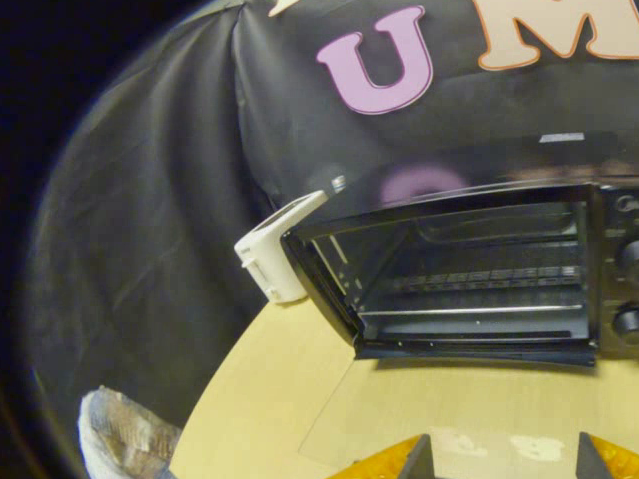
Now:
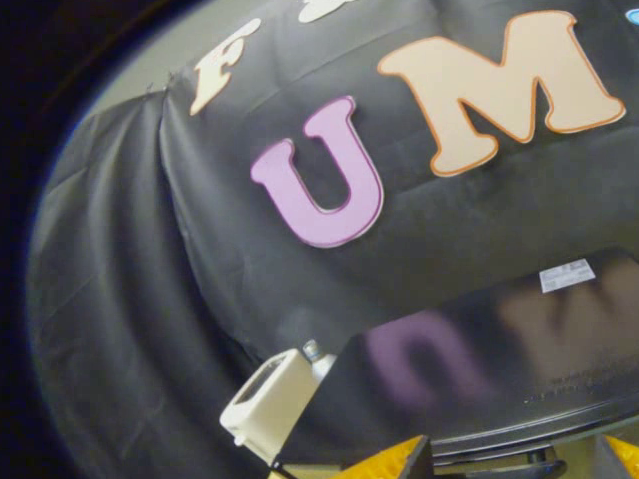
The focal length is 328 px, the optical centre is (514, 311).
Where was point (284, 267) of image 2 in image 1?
[326, 132]
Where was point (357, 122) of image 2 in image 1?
[423, 24]
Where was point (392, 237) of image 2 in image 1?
[431, 112]
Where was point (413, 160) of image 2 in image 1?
[464, 56]
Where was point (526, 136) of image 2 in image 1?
[566, 53]
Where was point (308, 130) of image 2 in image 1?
[378, 26]
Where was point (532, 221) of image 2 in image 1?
[557, 120]
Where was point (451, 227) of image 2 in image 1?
[485, 113]
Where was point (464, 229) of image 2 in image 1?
[496, 116]
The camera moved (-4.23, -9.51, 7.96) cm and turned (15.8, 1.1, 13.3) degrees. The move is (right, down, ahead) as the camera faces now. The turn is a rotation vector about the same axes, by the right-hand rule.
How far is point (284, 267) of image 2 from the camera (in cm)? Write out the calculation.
In image 1: (326, 132)
Lens distortion: too large to triangulate
Depth by eye ≈ 59.5 cm
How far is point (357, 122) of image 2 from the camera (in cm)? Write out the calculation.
In image 1: (423, 24)
Lens distortion: too large to triangulate
Depth by eye ≈ 44.6 cm
